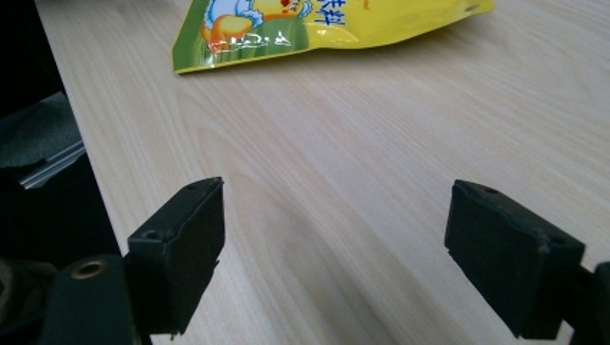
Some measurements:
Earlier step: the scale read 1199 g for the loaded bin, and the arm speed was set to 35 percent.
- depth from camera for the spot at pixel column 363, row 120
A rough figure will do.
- 174 millimetres.
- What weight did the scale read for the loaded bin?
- The scale read 1199 g for the loaded bin.
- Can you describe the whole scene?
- A pair of black gripper jaws reaches over a light wood-grain surface. A colourful printed packet lies near the far side, and the area beyond the left edge of the surface is dark.
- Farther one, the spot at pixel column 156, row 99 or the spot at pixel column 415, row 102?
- The spot at pixel column 156, row 99.
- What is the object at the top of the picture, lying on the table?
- It is a shiny yellow and green plastic packet with printed artwork.
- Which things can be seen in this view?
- In view are a yellow and green packet, a light wood-grain tabletop, two black gripper jaws and some dark items off the left edge of the table.
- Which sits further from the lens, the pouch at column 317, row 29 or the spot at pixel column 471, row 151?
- The pouch at column 317, row 29.
